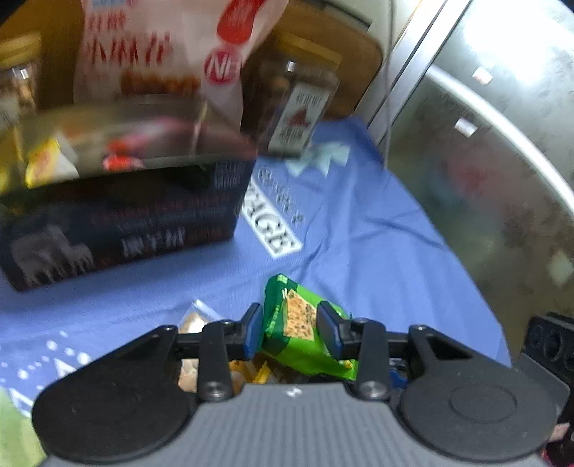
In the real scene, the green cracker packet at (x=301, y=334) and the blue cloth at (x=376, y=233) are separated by 0.218 metres, point to point.
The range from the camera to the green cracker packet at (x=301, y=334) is 0.135 metres.
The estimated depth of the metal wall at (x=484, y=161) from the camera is 0.383 metres.
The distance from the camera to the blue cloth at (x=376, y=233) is 0.320 metres.
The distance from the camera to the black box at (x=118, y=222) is 0.140 metres.
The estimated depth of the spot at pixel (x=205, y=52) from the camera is 0.202 metres.
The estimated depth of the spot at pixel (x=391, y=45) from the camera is 0.415 metres.
